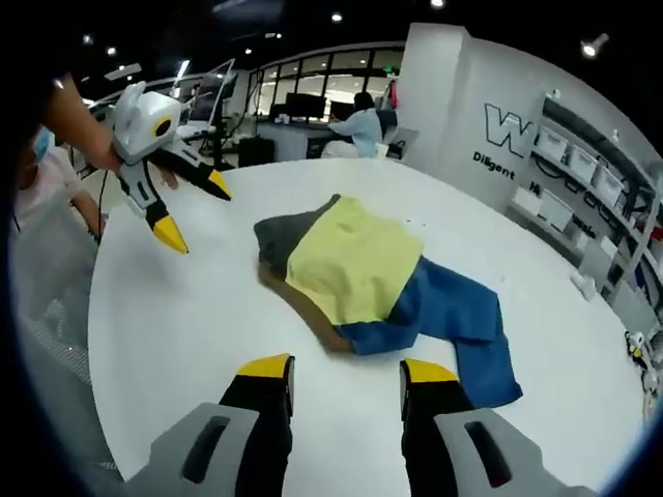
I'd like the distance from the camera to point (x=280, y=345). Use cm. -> ~18.7 cm
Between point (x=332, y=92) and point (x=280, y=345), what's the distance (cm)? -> ~451.5 cm
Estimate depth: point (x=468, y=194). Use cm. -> ~217.0 cm
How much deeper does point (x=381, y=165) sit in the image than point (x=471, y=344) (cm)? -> ~65.4 cm
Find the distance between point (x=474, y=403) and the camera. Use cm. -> ~15.5 cm
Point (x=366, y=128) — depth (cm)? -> ~181.3 cm
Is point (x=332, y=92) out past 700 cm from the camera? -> nope
